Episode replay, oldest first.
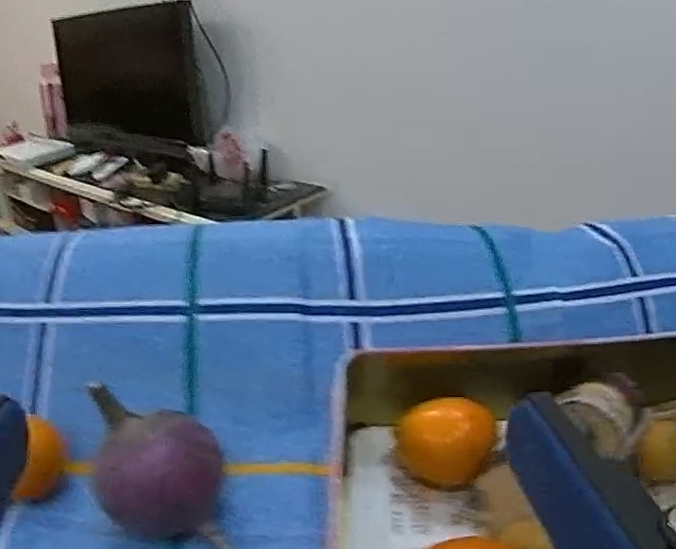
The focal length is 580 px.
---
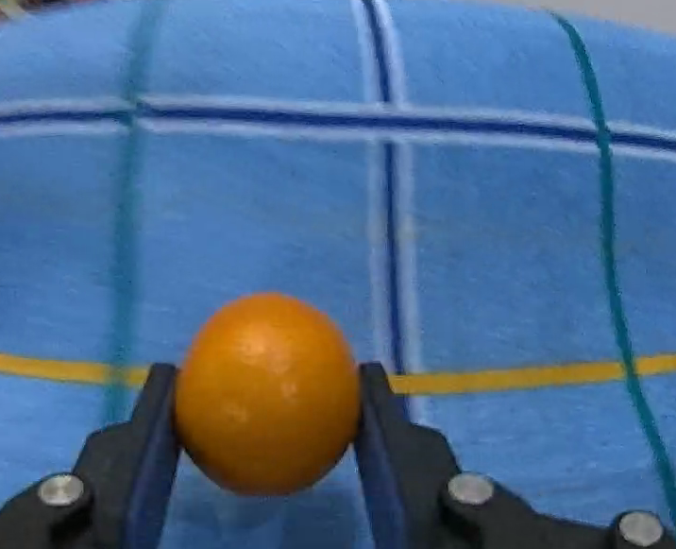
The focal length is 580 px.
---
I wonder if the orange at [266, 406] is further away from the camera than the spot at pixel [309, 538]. No
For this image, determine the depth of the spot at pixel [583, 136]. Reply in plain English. Around 0.175 m.
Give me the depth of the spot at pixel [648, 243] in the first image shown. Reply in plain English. Roughly 0.297 m from the viewpoint.
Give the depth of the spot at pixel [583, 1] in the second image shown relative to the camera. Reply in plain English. Its depth is about 1.065 m.
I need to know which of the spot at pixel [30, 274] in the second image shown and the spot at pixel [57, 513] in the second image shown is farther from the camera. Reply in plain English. The spot at pixel [30, 274] in the second image shown is deeper.
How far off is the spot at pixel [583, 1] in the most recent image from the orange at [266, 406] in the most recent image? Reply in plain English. Close to 1.265 m.
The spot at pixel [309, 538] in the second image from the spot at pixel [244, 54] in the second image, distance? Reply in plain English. roughly 0.140 m
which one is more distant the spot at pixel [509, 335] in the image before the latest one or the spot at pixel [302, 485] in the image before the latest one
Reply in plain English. My answer is the spot at pixel [509, 335] in the image before the latest one.
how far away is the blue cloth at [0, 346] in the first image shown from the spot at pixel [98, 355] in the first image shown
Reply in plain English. Estimated: 0.056 m.
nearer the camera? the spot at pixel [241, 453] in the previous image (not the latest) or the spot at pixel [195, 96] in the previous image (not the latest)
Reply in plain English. The spot at pixel [241, 453] in the previous image (not the latest), by the look of it.
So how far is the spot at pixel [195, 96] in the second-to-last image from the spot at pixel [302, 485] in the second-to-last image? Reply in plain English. It comes to 1.527 m.
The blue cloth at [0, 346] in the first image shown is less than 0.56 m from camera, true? Yes
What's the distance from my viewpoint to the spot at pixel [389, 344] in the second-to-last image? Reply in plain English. That's 0.272 m.
